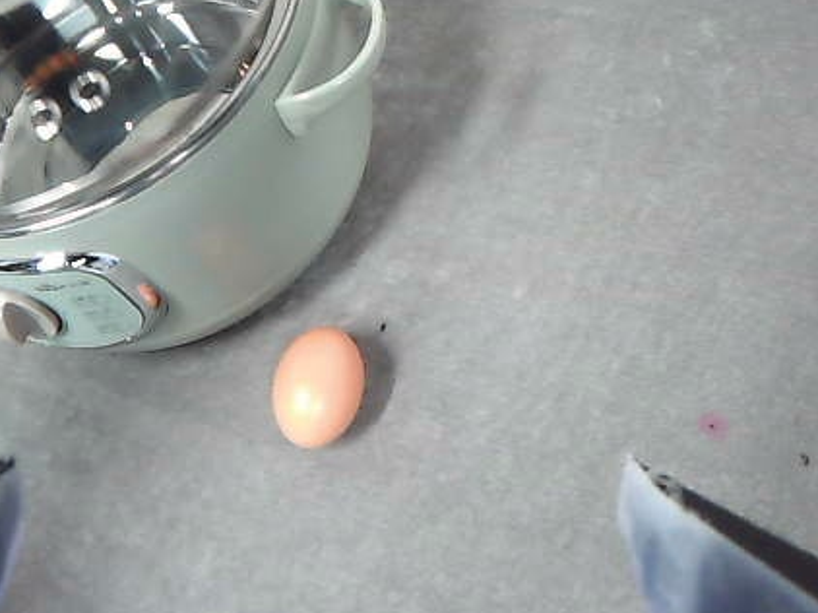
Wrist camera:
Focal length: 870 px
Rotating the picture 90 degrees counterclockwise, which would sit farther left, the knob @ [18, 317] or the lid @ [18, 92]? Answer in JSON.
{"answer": "the lid"}
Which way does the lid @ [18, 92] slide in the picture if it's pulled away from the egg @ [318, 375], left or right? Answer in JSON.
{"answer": "left"}
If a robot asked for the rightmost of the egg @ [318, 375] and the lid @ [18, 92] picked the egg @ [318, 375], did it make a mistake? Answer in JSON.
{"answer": "no"}
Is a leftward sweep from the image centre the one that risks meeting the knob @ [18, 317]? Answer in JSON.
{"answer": "yes"}
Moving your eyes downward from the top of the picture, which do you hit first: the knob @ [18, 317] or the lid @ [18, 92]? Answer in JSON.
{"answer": "the lid"}
